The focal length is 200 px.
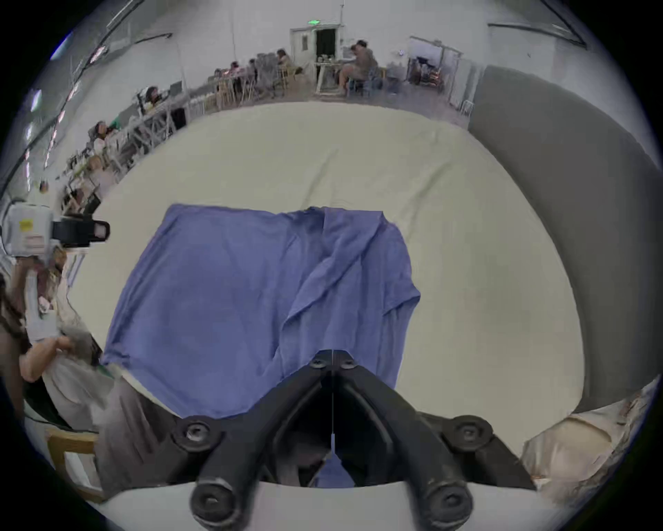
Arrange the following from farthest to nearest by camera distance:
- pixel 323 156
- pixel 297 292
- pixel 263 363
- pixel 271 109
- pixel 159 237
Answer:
pixel 271 109 → pixel 323 156 → pixel 159 237 → pixel 297 292 → pixel 263 363

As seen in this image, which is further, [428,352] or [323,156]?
[323,156]

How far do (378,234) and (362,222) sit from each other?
3.5 cm

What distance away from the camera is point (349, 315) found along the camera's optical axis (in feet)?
0.843

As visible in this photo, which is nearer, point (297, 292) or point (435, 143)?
point (297, 292)

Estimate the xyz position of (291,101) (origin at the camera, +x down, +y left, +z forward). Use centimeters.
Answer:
(-317.0, 76.9, 286.2)

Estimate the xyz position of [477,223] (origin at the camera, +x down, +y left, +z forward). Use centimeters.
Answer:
(-10.0, -34.1, 37.1)

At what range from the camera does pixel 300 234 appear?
0.334 metres

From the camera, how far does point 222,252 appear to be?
320 mm

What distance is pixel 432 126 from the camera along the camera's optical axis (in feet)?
2.497

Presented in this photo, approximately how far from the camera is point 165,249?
328 mm

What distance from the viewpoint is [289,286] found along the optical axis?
28.2cm

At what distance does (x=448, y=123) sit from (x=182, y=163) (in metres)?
1.428

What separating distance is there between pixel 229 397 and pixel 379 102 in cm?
449.4

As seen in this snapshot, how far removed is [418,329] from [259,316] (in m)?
0.226

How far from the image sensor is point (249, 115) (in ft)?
2.729

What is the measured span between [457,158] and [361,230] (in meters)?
0.578

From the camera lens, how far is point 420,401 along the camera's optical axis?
0.199 metres

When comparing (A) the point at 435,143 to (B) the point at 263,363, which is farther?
(A) the point at 435,143

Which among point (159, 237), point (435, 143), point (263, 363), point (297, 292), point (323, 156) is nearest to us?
point (263, 363)

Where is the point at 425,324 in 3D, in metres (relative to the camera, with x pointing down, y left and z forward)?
(0.085, -0.136, 0.256)

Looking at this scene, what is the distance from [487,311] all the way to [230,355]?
16.02 inches

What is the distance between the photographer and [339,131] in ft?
2.025
